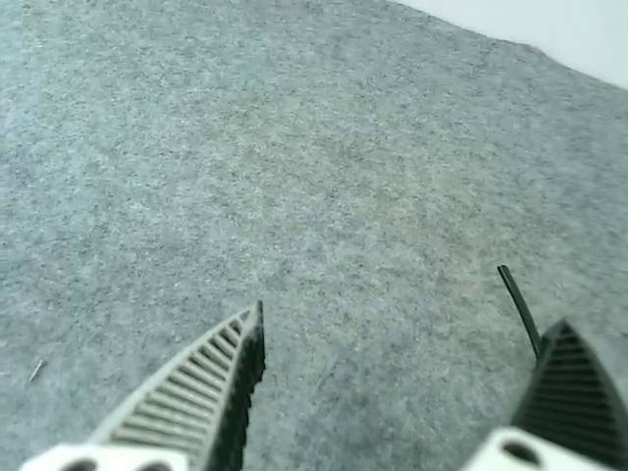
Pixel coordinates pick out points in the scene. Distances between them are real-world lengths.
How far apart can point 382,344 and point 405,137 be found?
145mm

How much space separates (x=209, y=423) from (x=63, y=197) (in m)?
0.217

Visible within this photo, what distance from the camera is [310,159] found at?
0.920ft

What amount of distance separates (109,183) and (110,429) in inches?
8.24

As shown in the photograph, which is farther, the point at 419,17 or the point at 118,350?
the point at 419,17

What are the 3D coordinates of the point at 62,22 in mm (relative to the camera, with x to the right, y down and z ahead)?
(-193, -165, 342)

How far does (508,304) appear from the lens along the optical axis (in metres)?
0.232

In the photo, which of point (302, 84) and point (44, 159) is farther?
point (302, 84)

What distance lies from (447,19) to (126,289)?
334mm

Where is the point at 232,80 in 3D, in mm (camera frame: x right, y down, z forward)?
(-57, -111, 317)

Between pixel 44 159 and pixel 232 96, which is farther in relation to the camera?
pixel 232 96

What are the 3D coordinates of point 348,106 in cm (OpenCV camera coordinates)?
(2.6, -9.0, 30.9)

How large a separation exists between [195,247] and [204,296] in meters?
0.030

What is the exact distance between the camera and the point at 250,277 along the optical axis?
0.232 metres

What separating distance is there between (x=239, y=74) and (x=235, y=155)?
7.9 cm

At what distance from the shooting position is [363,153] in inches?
11.24

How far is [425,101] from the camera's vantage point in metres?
0.317

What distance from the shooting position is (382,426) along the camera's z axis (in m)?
0.196

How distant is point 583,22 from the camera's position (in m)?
0.334

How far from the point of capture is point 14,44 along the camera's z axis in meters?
0.324

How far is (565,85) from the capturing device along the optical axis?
0.335 m

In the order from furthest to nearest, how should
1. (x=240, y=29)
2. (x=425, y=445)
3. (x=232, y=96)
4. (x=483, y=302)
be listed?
(x=240, y=29) → (x=232, y=96) → (x=483, y=302) → (x=425, y=445)

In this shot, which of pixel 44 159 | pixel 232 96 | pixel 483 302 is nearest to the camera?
pixel 483 302
